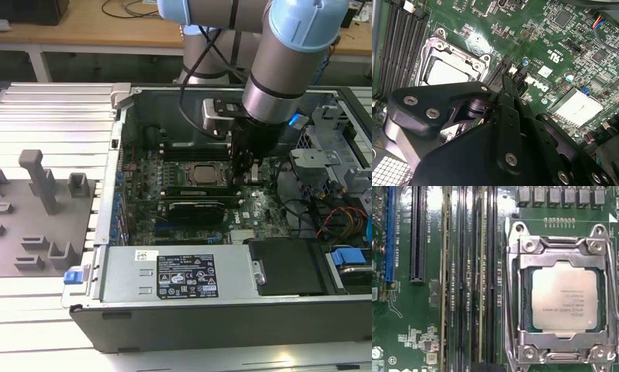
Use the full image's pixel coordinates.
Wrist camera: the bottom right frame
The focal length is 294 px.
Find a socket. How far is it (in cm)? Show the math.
Pixel: (563, 296)
Opposite edges: (562, 364), (563, 236)
Size in the image = √((563 − 562)² + (364 − 236)²) = 128 px
Physical size ≈ 8.3 cm
Depth = focal length × physical size ÷ size in the image = 294 × 8.3 ÷ 128 = 19.1 cm
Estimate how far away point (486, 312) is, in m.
0.193
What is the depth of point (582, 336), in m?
0.190
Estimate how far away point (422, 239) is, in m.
0.192
